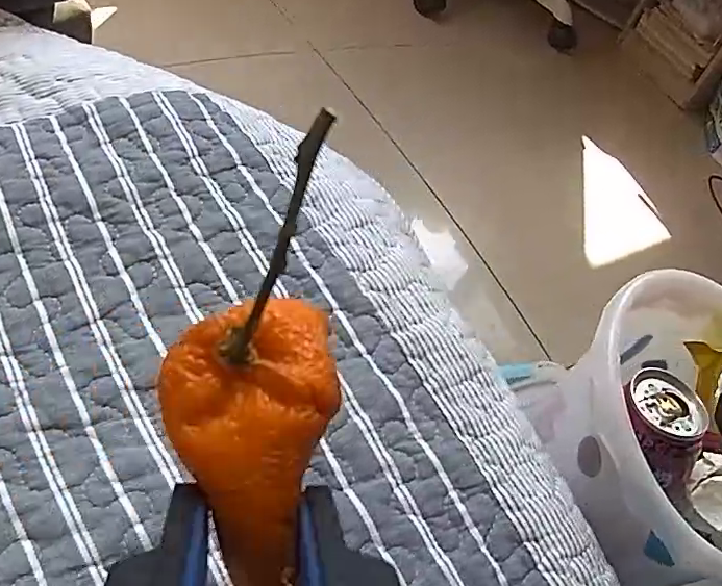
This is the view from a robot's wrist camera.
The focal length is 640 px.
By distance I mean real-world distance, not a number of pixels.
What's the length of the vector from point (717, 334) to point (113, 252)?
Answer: ~14.8 inches
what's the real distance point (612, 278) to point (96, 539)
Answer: ~31.1 inches
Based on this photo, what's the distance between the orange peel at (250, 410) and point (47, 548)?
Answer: ~6.1 inches
